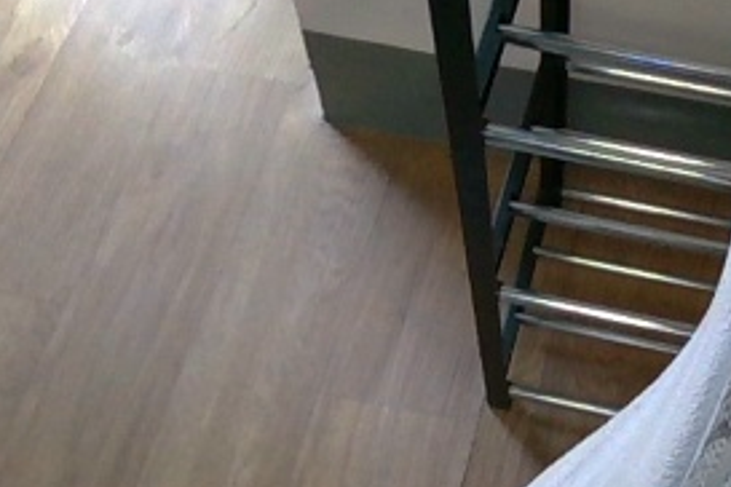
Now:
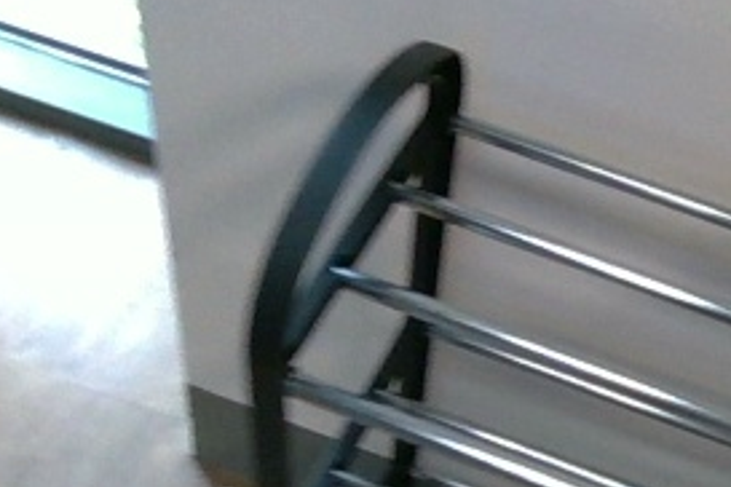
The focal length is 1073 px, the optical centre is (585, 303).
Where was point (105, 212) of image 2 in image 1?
out of view
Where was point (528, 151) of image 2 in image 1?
out of view
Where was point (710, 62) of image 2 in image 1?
out of view
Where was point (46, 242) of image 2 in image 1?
out of view
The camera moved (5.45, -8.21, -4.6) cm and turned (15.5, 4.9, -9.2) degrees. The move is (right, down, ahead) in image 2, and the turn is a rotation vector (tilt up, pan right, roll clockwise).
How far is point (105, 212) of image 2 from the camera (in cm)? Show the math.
Same point in image 1: out of view, so can't triangulate
Depth by eye ≈ 106.0 cm
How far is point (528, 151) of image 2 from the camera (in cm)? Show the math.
Same point in image 1: out of view, so can't triangulate
Depth by eye ≈ 48.6 cm
